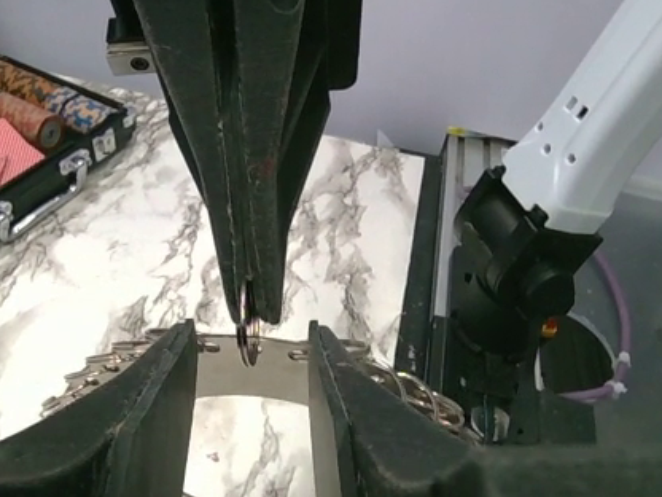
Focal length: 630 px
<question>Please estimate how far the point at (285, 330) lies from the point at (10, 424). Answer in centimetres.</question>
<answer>That's roughly 21.2 centimetres.</answer>
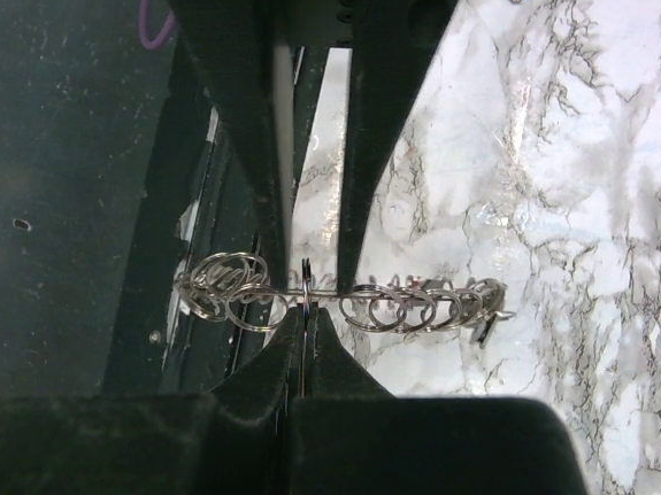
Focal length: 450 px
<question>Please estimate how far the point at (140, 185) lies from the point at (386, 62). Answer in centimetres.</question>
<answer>That's roughly 40.2 centimetres.</answer>
